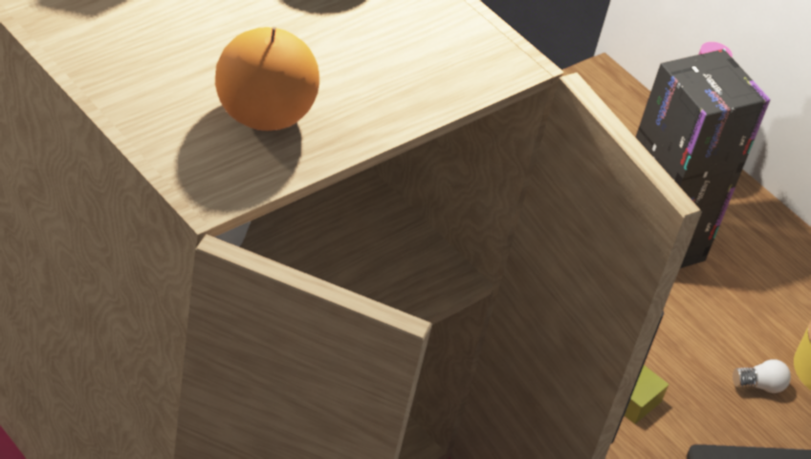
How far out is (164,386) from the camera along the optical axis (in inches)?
42.45

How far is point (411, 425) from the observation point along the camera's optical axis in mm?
1409

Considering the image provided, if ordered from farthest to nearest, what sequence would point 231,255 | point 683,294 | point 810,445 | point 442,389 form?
point 683,294 > point 810,445 > point 442,389 > point 231,255

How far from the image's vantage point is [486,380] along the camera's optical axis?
4.300 feet

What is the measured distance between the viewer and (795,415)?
1495 mm

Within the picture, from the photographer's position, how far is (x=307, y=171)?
1.014 meters

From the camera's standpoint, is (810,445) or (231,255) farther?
(810,445)

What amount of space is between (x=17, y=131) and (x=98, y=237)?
0.318ft

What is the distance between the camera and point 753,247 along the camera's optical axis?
163.8 centimetres

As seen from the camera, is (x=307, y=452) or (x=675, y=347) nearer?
(x=307, y=452)

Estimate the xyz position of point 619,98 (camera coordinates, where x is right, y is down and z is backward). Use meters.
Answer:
(0.220, -0.134, -1.765)

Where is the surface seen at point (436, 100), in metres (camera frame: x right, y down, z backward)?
(0.020, -0.081, -1.078)

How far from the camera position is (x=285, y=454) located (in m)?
1.045

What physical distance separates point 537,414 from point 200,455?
28.8 centimetres

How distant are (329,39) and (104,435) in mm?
320

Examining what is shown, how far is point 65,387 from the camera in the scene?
1213 mm

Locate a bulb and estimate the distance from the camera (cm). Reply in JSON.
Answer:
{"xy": [763, 376], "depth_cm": 149.1}
